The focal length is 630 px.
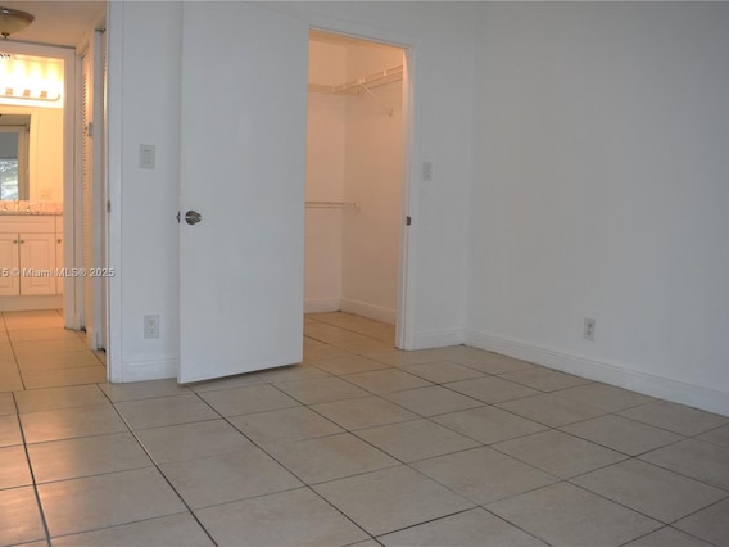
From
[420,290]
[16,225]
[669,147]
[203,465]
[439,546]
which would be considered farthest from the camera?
[16,225]

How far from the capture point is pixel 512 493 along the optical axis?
199 cm

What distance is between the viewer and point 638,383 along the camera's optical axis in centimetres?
323

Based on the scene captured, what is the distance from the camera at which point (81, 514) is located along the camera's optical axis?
1.75m

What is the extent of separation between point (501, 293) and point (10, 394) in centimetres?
280

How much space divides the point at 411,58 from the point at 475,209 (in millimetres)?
1065

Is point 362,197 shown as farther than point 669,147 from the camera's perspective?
Yes

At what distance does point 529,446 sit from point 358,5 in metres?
2.71

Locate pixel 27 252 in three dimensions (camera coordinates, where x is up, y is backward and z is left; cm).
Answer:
(18, -533, 287)

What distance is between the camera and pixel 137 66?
10.1ft

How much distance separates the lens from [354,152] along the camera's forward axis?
5507 mm

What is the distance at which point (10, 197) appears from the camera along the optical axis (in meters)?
5.78

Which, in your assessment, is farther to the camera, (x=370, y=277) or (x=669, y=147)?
(x=370, y=277)

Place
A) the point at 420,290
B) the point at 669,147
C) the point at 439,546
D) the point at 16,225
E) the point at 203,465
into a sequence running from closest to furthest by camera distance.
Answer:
the point at 439,546 < the point at 203,465 < the point at 669,147 < the point at 420,290 < the point at 16,225

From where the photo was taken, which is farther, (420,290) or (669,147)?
(420,290)

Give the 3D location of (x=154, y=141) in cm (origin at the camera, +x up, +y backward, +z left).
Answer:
(66, -316, 106)

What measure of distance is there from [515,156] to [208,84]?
192 cm

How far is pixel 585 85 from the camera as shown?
346 centimetres

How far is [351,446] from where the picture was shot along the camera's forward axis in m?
2.35

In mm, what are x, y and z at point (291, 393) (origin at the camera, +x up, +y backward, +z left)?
(-581, -3041, 351)

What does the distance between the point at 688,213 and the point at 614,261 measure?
466 millimetres

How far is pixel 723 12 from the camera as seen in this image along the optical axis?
284 centimetres

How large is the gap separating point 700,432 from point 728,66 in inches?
63.6
